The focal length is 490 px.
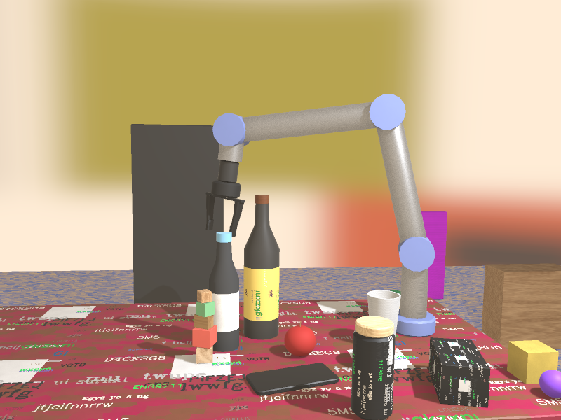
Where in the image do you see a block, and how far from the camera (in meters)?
(531, 360), 0.827 meters

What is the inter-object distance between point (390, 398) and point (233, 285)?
0.371m

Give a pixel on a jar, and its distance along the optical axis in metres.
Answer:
[373, 367], 0.692 metres

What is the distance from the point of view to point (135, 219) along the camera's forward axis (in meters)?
2.107

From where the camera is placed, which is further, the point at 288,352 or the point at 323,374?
the point at 288,352

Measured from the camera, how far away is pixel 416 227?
1.044m

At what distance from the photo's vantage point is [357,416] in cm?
71.6

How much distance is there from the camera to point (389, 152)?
1041mm

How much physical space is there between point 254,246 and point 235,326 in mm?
165

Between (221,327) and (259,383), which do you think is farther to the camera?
(221,327)

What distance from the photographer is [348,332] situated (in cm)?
107.0

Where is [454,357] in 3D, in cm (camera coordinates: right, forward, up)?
(27.8, 78.2, -23.6)

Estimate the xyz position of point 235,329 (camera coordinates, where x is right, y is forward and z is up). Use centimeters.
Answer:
(-8.9, 96.2, -23.5)

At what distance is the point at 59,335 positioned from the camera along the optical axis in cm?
103.0

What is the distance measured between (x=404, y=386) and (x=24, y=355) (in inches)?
27.62

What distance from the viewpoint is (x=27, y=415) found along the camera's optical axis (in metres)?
0.710

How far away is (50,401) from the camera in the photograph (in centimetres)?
75.2

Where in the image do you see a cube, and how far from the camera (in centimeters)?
[204,296], 89.2 centimeters

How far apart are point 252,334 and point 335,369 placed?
21.5 cm

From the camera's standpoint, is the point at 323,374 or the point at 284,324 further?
the point at 284,324
